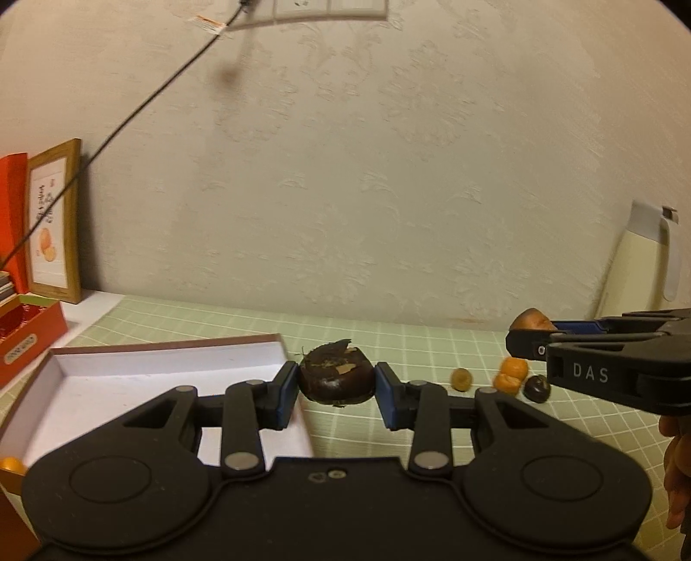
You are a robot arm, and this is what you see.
Checking: how far is the spot at pixel (x=328, y=446) from my camera right now?
[A] 54.5 cm [B] 28.3 cm
B
Camera distance of the spot at pixel (x=339, y=64)?
[A] 56.3 cm [B] 39.2 cm
B
does the spot at pixel (x=93, y=175) sit closer to the lens than the spot at pixel (x=327, y=111) does
[A] Yes [B] No
B
Work out how far the spot at pixel (x=547, y=320) is from the camera's viewpoint.
[A] 19.1 cm [B] 45.0 cm [C] 12.4 cm [D] 29.3 cm
A
Give me the direct distance from the spot at pixel (x=547, y=320) to the spot at pixel (x=93, y=175).
[A] 51.2 cm [B] 77.8 cm [C] 33.6 cm
B
hey which is further back, the spot at pixel (x=441, y=299) or the spot at pixel (x=277, y=396)
[A] the spot at pixel (x=441, y=299) [B] the spot at pixel (x=277, y=396)
A
What is the Euclidean distance between the spot at pixel (x=327, y=111) and the spot at pixel (x=441, y=299)?
[A] 69.7 cm [B] 34.5 cm
B
